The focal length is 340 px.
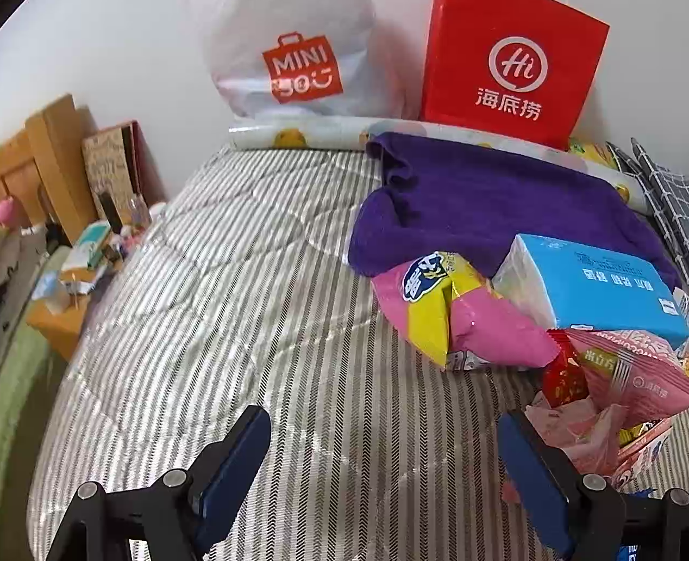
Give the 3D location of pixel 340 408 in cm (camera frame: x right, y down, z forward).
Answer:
(-0.3, 7.4, 18.3)

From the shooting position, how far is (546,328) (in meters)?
0.170

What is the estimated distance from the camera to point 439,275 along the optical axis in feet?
0.590

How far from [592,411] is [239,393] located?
20.4 cm

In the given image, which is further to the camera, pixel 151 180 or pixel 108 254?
pixel 151 180

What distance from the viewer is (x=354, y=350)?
213 millimetres

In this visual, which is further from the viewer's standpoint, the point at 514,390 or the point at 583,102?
the point at 583,102

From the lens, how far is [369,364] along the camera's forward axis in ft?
0.674

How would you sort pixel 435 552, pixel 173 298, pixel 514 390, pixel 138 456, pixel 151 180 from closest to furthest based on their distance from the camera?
pixel 435 552 < pixel 138 456 < pixel 514 390 < pixel 173 298 < pixel 151 180

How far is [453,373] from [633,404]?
11.5 cm

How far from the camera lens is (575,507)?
1.96 inches

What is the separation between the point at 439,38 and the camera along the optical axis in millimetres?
342

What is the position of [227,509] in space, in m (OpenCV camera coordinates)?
(-0.033, 0.058, 0.069)

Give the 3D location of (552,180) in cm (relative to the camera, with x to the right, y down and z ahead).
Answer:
(27.5, -14.6, 37.6)

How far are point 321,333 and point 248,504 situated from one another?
119 millimetres

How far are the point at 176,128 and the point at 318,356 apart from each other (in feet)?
2.043

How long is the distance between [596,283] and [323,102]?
373 mm

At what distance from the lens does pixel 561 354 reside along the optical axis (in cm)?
15.2

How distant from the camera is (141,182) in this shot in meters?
0.669

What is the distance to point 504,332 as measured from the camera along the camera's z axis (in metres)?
0.157

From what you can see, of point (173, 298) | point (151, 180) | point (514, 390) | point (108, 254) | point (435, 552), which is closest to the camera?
point (435, 552)

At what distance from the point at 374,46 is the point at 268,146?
0.611ft
